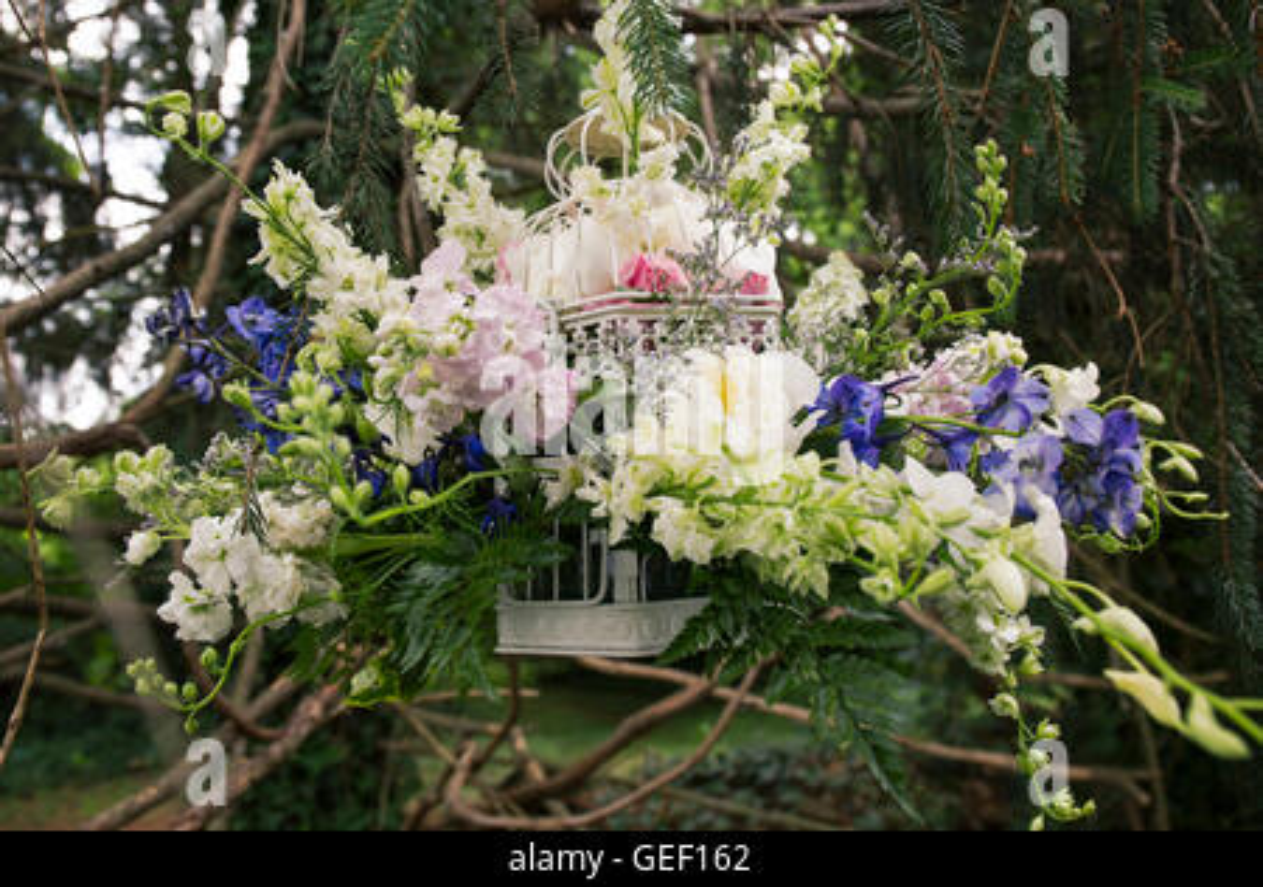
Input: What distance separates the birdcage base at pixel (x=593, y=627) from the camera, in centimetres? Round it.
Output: 102
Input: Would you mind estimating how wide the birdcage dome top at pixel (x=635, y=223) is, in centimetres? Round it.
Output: 17
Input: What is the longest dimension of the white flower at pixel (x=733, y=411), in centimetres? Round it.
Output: 11
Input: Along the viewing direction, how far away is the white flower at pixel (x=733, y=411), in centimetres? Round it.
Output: 90
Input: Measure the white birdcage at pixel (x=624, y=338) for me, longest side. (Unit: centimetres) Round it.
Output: 38
